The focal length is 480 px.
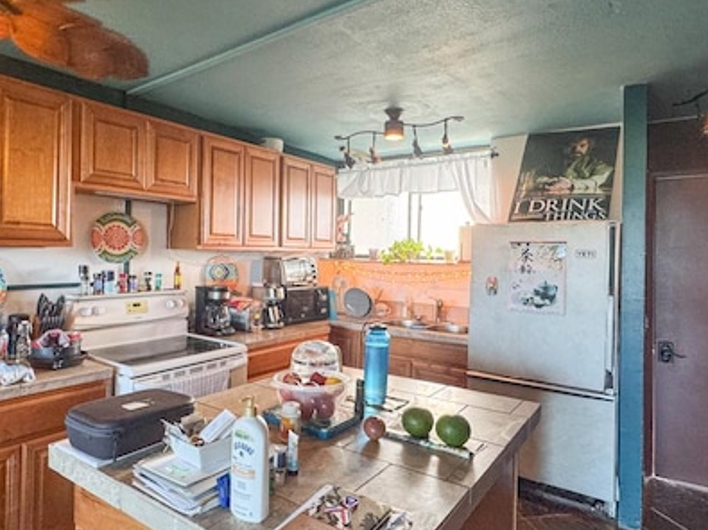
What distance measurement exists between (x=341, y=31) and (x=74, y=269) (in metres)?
2.05

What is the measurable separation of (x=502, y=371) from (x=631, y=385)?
0.71 metres

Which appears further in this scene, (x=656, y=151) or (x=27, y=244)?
(x=656, y=151)

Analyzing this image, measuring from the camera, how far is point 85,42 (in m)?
2.35

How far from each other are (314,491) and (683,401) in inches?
128

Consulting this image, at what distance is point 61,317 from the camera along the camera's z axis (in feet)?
8.48

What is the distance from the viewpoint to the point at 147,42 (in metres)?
2.33

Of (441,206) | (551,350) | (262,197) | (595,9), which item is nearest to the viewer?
(595,9)

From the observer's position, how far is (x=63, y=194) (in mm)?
2430

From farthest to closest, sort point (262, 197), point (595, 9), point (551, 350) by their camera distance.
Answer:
point (262, 197) > point (551, 350) > point (595, 9)

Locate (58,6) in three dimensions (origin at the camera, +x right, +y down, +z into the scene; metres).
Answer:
(-1.21, -1.05, 1.97)

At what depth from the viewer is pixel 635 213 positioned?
2.84 m

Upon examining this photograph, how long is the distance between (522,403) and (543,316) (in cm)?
129

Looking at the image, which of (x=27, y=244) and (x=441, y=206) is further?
(x=441, y=206)

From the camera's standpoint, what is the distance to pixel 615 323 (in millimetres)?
2857

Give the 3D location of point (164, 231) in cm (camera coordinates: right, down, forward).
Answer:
(-134, -22, 333)

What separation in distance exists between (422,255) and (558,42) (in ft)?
7.39

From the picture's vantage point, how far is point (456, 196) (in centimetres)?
439

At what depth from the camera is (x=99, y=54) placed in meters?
2.48

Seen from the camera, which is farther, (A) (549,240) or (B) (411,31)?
(A) (549,240)

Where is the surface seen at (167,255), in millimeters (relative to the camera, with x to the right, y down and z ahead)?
(-1331, -63, 3366)

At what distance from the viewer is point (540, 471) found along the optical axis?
120 inches

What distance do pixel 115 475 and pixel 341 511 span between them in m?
0.58
